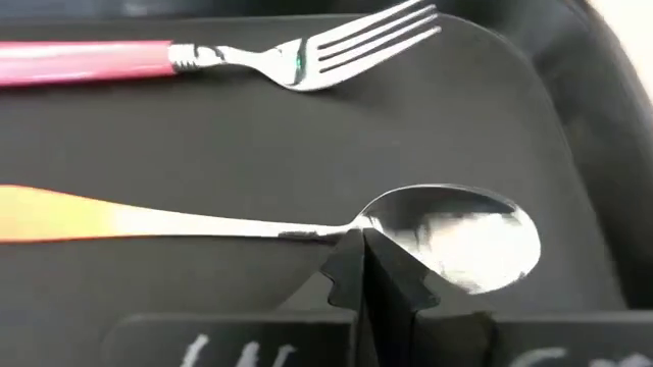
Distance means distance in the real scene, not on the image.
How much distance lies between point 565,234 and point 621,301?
1.05 inches

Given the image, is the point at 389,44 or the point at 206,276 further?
the point at 389,44

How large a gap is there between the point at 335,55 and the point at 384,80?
0.91 inches

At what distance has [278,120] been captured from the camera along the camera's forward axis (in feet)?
0.42

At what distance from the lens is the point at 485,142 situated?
13.0 cm

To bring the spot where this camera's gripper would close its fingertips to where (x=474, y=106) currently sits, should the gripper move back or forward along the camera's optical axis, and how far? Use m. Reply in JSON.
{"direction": "forward", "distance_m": 0.026}

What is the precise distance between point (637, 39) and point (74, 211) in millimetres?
251

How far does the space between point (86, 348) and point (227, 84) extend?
101 mm

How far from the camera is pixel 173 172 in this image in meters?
0.12

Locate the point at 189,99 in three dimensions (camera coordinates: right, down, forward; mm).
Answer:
(-55, -34, 128)

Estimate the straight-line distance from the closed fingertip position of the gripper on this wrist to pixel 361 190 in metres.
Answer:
0.02

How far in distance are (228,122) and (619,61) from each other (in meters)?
0.15

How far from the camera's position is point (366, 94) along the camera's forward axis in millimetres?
134

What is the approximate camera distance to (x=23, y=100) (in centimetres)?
12.4

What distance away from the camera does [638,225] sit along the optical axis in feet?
0.37

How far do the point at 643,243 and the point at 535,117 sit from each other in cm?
5.8

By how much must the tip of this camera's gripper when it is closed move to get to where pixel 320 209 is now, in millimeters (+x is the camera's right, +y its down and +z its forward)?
(-13, -10, 7)

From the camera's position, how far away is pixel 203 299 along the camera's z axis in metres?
0.10

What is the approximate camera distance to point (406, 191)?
0.12 m

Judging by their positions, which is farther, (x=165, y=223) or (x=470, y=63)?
(x=470, y=63)

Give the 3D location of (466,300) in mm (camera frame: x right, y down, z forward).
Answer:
(26, 21, 60)

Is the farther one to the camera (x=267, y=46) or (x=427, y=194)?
(x=267, y=46)

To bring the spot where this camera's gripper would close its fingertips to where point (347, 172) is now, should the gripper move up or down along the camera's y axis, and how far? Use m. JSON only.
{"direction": "up", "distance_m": 0.023}

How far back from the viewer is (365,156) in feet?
0.41

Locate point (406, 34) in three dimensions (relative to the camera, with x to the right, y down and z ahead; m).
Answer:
(0.032, -0.061, 0.132)
